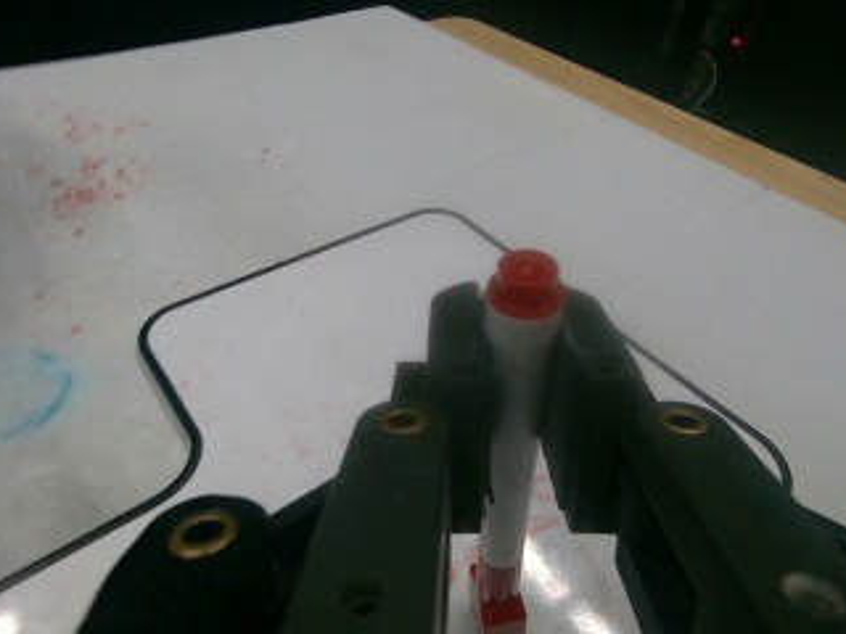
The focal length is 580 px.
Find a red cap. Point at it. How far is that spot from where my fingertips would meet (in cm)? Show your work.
Where the fingertips would meet: at (507, 350), depth ≈ 11.2 cm
Red cap: at (522, 289), depth ≈ 8.4 cm
Ahead = object depth − fingertip depth = 8.4 − 11.2 = -2.8 cm
Right of the fingertips ≈ 0.0 cm
Down from the fingertips ≈ -1.1 cm
Total distance = √(ahead² + right² + down²) = √((-2.8)² + 0.0² + (-1.1)²) = 3.0 cm
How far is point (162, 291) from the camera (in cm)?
24.5
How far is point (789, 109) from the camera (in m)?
1.58
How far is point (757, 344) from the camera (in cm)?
25.1
